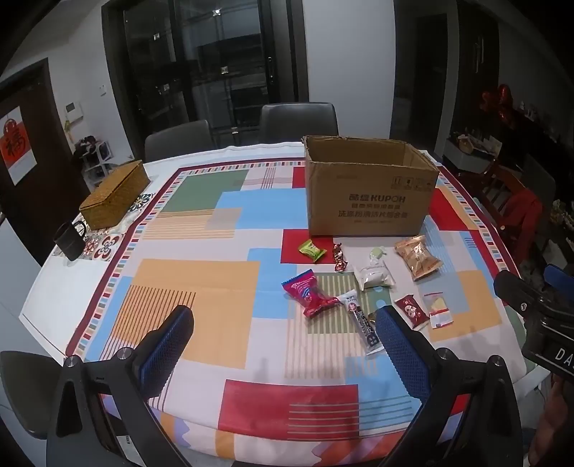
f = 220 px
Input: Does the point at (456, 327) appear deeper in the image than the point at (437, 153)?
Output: no
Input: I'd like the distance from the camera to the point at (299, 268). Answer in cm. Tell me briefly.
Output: 37.3 cm or so.
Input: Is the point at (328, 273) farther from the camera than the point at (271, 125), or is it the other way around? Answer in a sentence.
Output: My answer is the point at (271, 125).
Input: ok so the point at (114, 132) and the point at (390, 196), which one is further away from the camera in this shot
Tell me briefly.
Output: Probably the point at (114, 132).
